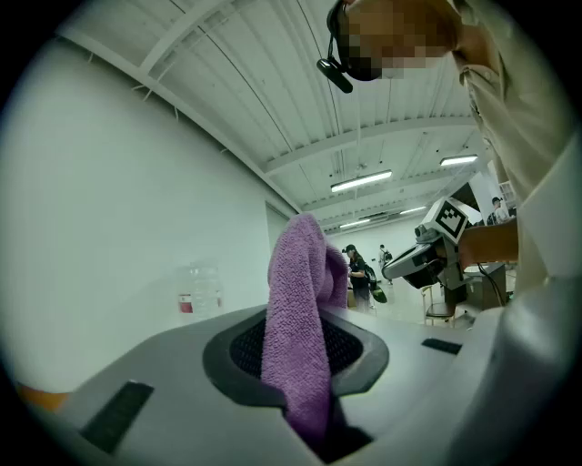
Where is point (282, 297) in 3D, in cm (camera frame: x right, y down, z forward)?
(-0.5, 3.4, 7.0)

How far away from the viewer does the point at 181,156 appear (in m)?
0.971

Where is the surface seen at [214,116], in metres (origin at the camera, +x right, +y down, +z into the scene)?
(-0.864, -1.317, 1.134)

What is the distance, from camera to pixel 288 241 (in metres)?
0.092

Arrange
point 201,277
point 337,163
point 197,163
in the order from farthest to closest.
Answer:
point 337,163, point 197,163, point 201,277

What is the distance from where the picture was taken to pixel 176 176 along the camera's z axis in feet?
3.011

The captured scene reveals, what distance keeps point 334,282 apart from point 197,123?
71.42 inches

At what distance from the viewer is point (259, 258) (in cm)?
179.9

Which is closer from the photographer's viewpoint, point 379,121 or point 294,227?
point 294,227

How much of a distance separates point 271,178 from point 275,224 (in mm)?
1084

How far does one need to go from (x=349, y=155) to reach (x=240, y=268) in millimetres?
2486

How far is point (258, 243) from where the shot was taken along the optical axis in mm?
1875

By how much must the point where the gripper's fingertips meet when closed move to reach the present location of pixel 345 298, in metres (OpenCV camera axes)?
(0.043, 0.008, 0.007)

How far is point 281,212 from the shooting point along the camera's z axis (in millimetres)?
3393

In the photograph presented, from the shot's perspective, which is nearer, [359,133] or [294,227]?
[294,227]

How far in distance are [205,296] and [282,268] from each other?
81.3 cm

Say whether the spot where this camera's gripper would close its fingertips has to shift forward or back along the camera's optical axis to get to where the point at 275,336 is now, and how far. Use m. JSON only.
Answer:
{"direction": "back", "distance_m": 0.050}

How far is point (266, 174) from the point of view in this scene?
6.822 ft

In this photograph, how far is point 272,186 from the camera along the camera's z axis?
2.417 metres

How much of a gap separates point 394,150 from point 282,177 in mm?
2238

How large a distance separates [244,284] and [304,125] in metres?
2.106

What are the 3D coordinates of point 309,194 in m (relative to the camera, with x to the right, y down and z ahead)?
(0.456, -0.984, 3.289)

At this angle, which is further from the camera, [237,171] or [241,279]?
[237,171]

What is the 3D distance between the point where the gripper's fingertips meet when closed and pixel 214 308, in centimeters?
80.3

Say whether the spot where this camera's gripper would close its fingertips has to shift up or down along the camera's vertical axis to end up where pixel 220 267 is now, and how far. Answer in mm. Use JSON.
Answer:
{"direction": "down", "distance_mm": 256}

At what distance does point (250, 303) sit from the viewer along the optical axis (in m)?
1.389

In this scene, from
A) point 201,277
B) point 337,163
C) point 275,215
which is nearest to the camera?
point 201,277
